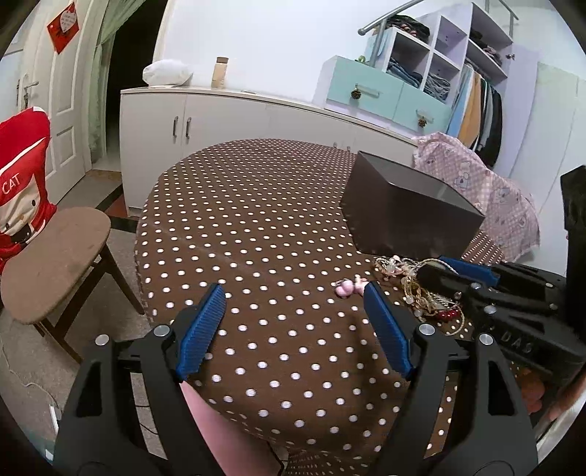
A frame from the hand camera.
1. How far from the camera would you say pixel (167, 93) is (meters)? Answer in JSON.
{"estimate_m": 0.776}
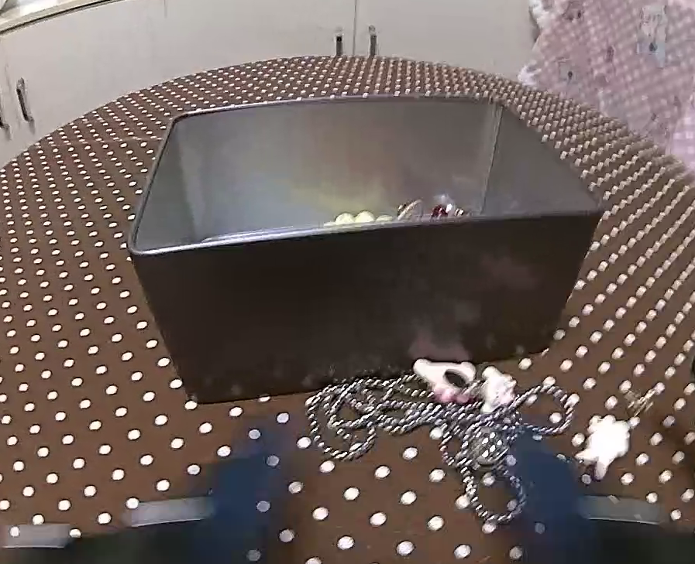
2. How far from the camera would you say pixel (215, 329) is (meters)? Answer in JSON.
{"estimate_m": 0.136}
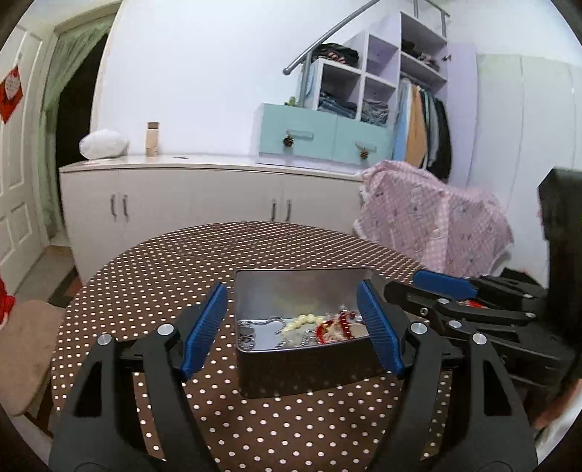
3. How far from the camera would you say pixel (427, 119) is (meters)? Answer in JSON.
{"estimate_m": 1.046}
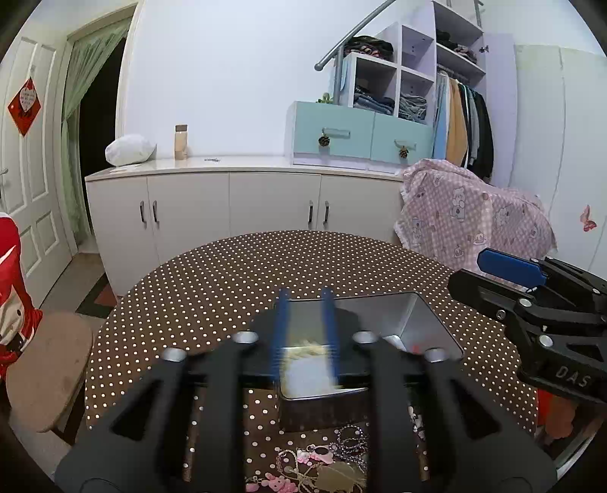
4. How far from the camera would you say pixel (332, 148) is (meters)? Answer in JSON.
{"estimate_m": 1.000}
